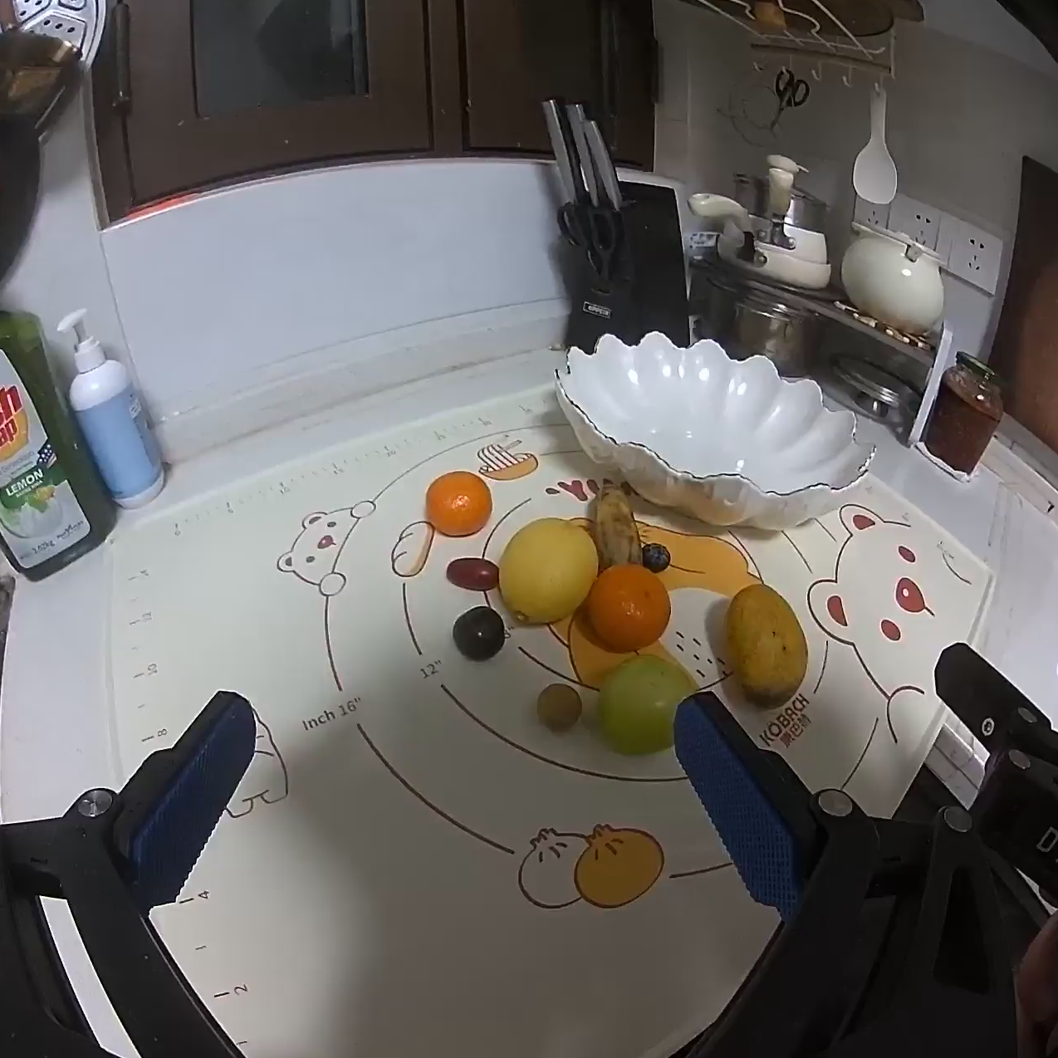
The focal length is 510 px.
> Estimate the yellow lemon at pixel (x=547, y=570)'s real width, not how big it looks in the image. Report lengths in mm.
55 mm.
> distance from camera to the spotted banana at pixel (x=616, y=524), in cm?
32.2 cm.
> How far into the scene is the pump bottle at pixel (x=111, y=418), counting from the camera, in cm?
34.2 cm.
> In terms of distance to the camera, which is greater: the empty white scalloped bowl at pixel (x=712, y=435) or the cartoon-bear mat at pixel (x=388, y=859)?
The empty white scalloped bowl.
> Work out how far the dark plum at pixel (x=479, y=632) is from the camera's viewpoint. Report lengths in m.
0.269 m.
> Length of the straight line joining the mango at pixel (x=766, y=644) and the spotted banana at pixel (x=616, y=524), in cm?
12.6 cm.
